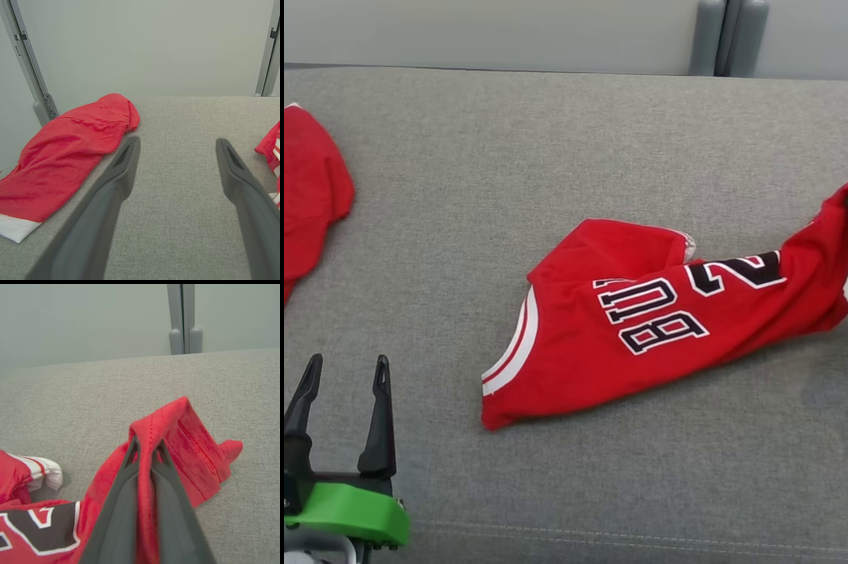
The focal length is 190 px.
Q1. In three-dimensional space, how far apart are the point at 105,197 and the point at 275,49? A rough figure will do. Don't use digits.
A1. Eight hundred seventy millimetres

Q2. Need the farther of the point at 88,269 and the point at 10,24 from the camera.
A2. The point at 10,24

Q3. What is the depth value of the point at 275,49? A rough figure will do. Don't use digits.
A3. Six hundred forty-six millimetres

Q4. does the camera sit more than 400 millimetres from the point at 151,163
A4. Nope

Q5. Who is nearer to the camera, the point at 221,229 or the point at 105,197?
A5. The point at 105,197

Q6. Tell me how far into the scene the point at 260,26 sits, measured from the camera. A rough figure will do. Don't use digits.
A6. Six hundred twenty millimetres

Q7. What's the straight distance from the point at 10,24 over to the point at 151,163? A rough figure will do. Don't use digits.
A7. Eight hundred fifty-seven millimetres

